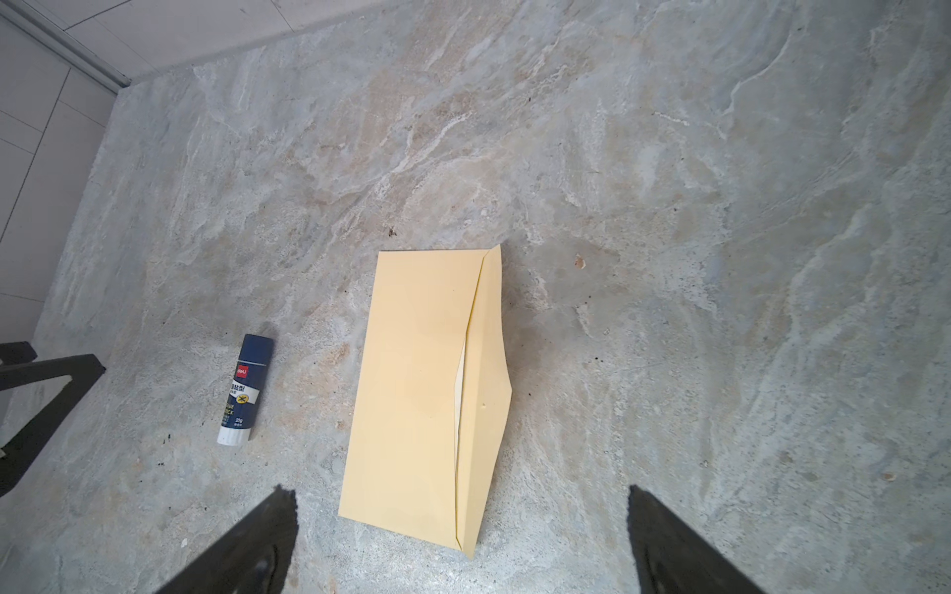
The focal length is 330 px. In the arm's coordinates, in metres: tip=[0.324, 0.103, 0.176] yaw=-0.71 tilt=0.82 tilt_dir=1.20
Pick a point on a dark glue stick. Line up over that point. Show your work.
Dark glue stick: pixel (255, 347)
Spot straight below the gripper: (529, 459)
Error right in the image ≈ -0.253 m
Error up in the image ≈ 0.091 m
Image right, in the arm's axes = (cos(yaw), sin(yaw)) = (cos(-0.71), sin(-0.71)) = (0.758, -0.652)
Image up, in the arm's axes = (-sin(yaw), cos(yaw)) = (0.652, 0.758)
Move = error right * image right + error up * image up = -0.253 * (0.758, -0.652) + 0.091 * (0.652, 0.758) = (-0.132, 0.234) m
Target = tip + move = (0.324, 0.103) + (-0.132, 0.234) = (0.192, 0.337) m
Distance to move = sqrt((-0.132)^2 + 0.234^2) = 0.269 m
Lined up before moving (within 0.02 m)? 0.269 >= 0.02, so no
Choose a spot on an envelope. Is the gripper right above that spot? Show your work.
Envelope: pixel (434, 390)
Spot straight below the gripper: (529, 459)
Error right in the image ≈ -0.074 m
Error up in the image ≈ 0.048 m
Image right, in the arm's axes = (cos(yaw), sin(yaw)) = (cos(-0.71), sin(-0.71)) = (0.758, -0.652)
Image up, in the arm's axes = (-sin(yaw), cos(yaw)) = (0.652, 0.758)
Move = error right * image right + error up * image up = -0.074 * (0.758, -0.652) + 0.048 * (0.652, 0.758) = (-0.025, 0.085) m
Target = tip + move = (0.324, 0.103) + (-0.025, 0.085) = (0.299, 0.188) m
Distance to move = sqrt((-0.025)^2 + 0.085^2) = 0.089 m
Lined up (within 0.02 m)? 0.089 >= 0.02, so no
